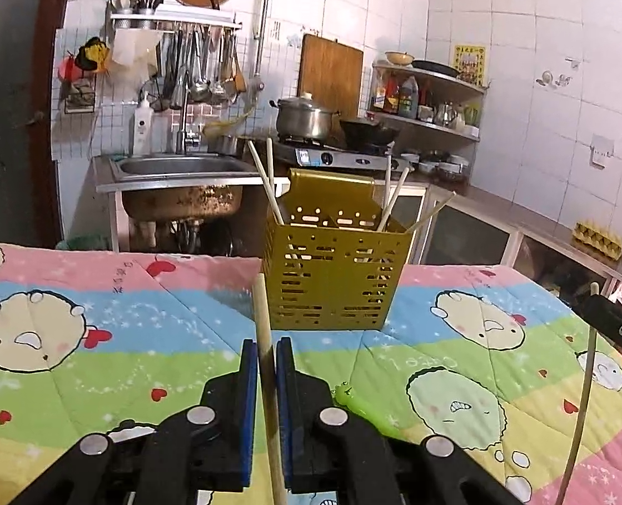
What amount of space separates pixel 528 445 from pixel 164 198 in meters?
1.124

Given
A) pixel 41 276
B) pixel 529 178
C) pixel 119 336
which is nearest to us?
pixel 119 336

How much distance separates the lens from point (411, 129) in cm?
226.3

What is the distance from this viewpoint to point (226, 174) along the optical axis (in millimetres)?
1103

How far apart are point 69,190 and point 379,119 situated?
1816 millimetres

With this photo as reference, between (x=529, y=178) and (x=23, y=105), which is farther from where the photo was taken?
(x=529, y=178)

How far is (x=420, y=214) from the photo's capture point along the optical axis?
1778 mm

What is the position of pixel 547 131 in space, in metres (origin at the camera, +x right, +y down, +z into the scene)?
(1.418, -0.713, 1.582)

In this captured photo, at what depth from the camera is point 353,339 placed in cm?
38.9

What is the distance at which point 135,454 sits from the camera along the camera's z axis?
59mm

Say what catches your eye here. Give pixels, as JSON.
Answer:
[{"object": "chopstick", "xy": [273, 412]}]

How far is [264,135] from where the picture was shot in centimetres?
156.9

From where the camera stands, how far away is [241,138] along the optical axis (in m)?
1.534

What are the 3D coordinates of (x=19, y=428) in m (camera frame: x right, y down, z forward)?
(-0.225, 0.139, 0.170)

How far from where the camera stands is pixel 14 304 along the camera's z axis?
0.294 meters

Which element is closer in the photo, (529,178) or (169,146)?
(169,146)

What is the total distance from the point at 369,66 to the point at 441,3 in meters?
0.924

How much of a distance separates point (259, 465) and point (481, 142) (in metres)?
2.273
